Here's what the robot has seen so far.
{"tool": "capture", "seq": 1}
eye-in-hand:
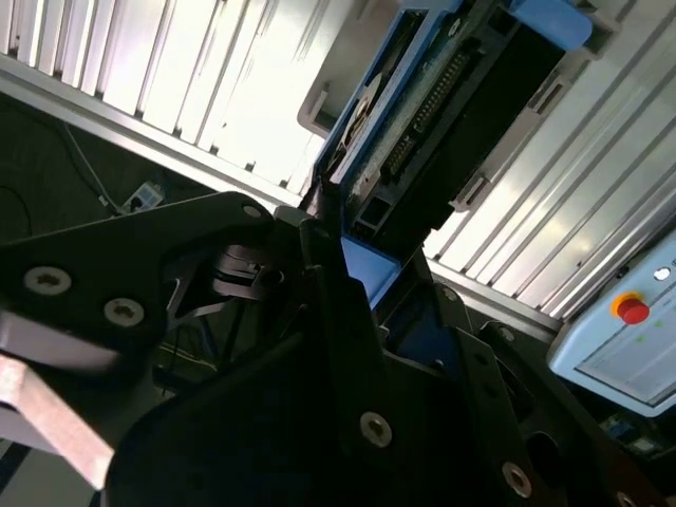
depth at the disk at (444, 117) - 11 centimeters.
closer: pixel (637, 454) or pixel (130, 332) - Pixel (130, 332).
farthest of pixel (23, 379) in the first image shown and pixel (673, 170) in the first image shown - Pixel (673, 170) in the first image shown.
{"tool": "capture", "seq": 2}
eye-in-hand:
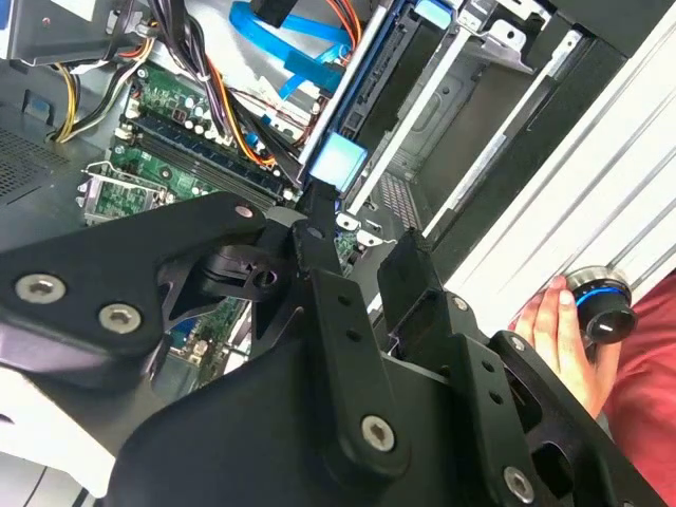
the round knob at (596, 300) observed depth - 41 centimeters.
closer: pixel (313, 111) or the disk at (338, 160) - The disk at (338, 160).
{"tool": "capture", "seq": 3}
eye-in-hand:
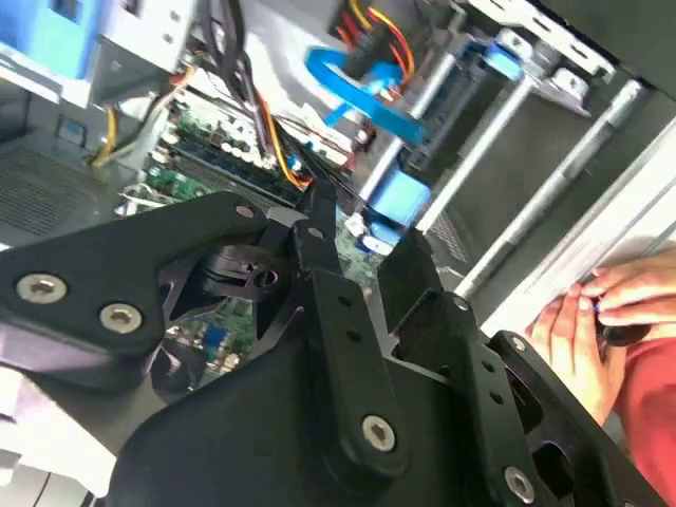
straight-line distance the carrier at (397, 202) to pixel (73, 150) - 30 centimeters.
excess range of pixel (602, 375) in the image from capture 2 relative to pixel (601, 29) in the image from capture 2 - 28 centimeters.
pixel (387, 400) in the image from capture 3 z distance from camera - 7 centimeters.
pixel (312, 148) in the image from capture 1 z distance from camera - 44 centimeters.
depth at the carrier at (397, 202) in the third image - 24 centimeters.
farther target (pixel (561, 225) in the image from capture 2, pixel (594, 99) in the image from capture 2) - Pixel (561, 225) in the image from capture 2.
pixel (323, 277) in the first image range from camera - 9 centimeters.
